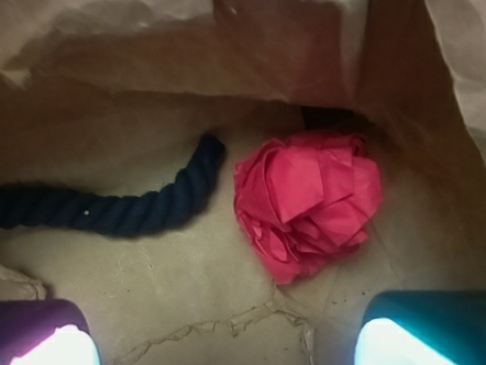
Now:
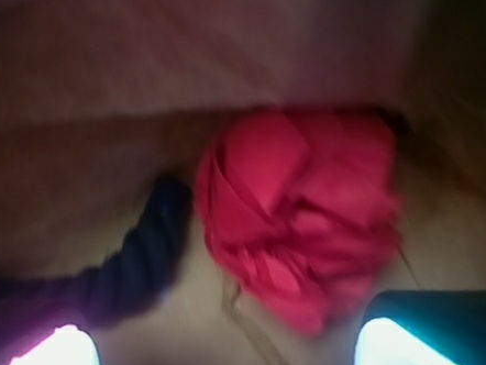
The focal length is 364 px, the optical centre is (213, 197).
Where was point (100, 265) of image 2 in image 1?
[159, 190]
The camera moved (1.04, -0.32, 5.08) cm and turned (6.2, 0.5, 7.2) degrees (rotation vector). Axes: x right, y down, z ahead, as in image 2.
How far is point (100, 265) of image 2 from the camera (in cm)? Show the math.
Match in image 1: (159, 190)
Lens distortion: small
With the camera's turn undone = (159, 190) rotated by (-6.2, -0.5, -7.2) degrees = (158, 236)
Shift in x = 158 - 100 = 58 px
Pixels from centre = 158 - 213 = -55 px
Depth = (focal length × move right - pixels from centre × move ahead) / shift = (364 × 1.04 - (-55) × 5.08) / 58 = (378.56 - (-279.4)) / 58 = 657.96 / 58 = 11.3 cm
